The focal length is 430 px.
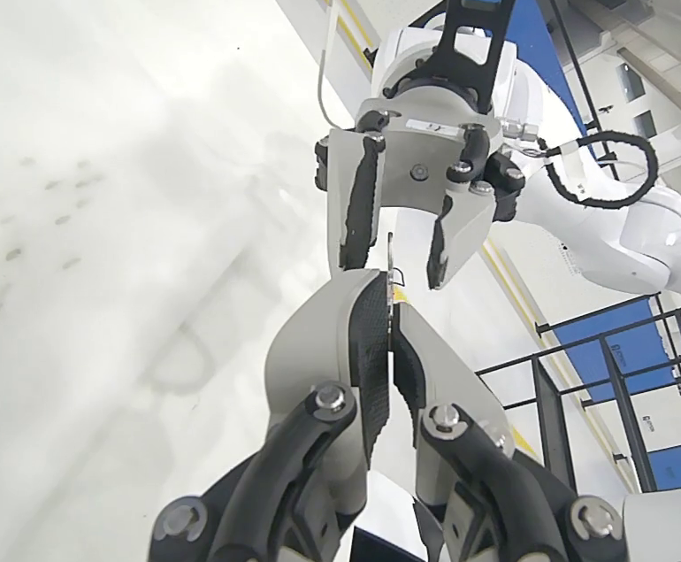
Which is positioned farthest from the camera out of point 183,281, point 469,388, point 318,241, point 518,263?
point 518,263

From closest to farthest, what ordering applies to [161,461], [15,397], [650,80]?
[15,397]
[161,461]
[650,80]

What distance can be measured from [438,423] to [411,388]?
23 mm

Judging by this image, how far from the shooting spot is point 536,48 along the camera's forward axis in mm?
2547

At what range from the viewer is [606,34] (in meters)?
5.721

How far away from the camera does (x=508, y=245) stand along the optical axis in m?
3.643

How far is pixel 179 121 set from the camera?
0.324 meters

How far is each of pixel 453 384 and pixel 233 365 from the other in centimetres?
21.2

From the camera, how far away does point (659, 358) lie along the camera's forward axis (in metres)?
2.634

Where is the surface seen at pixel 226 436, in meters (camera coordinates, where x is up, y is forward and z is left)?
(-0.094, 0.259, 0.069)

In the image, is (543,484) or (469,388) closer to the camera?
(543,484)

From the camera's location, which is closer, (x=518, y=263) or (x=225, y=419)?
(x=225, y=419)

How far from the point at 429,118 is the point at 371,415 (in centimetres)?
15.3

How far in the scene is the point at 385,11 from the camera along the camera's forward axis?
8.660 ft

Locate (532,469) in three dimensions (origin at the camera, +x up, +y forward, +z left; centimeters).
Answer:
(-3.7, 7.6, -3.7)

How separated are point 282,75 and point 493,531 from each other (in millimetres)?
495

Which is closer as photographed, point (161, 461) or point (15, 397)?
point (15, 397)

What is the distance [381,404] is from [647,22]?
319.14 inches

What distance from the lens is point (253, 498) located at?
0.072 meters

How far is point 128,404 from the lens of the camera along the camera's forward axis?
221mm

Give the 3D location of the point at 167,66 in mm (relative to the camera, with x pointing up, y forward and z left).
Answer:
(156, 332, 126)

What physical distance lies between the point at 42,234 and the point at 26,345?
0.056 meters

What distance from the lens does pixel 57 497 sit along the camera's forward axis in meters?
0.181
